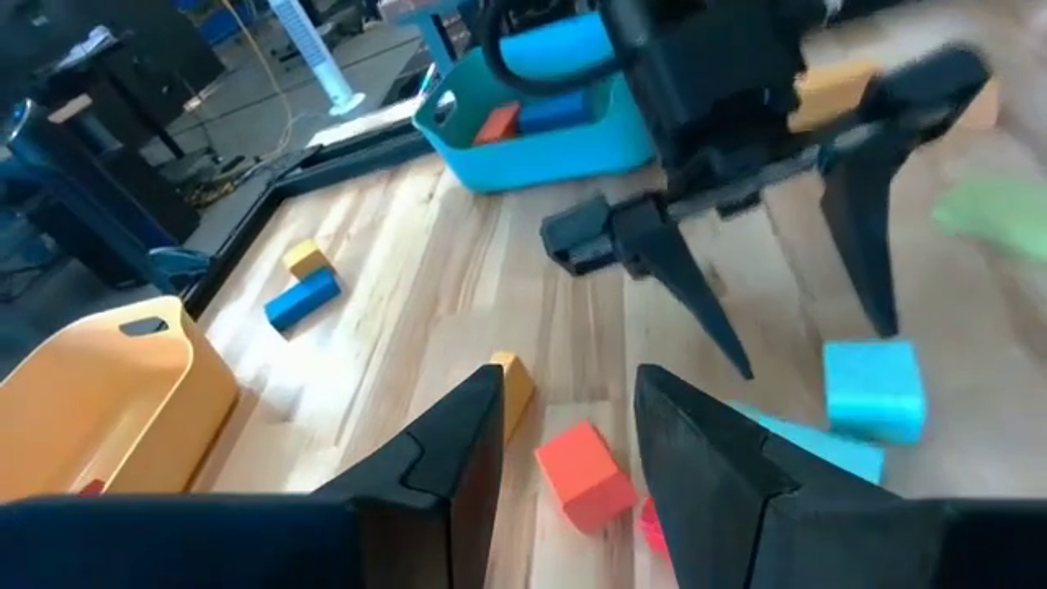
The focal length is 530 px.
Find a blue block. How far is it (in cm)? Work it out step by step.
Location: (874, 382)
Endpoints: (874, 343), (876, 438)
Size in pixels = √((876 - 874)² + (438 - 343)²) = 95 px
Physical size ≈ 3.6 cm
Distance = focal length × physical size / size in pixels = 530 × 3.6 / 95 = 20.1 cm
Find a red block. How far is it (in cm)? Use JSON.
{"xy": [499, 128], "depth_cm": 47.3}
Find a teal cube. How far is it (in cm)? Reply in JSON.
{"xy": [859, 452], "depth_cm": 19.4}
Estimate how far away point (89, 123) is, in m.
3.12
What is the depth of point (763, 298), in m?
0.28
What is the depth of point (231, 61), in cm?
506.4
